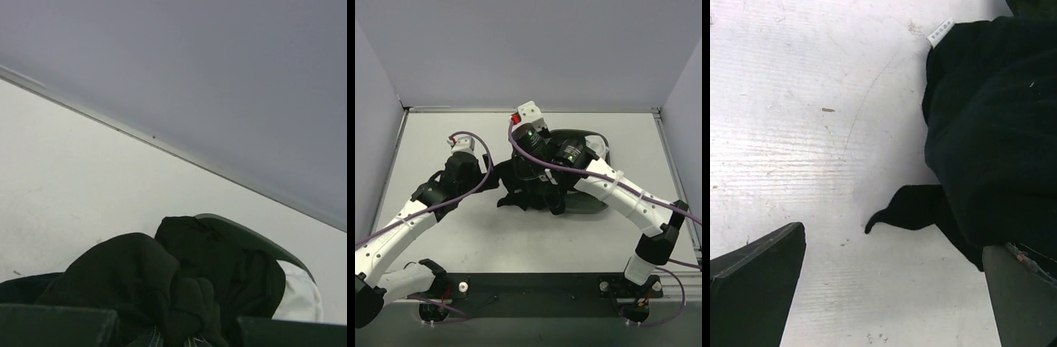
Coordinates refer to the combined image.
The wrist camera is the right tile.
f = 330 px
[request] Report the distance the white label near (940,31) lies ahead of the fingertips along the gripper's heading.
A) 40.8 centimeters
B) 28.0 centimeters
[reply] B
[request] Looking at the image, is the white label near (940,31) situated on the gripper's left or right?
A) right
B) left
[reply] A
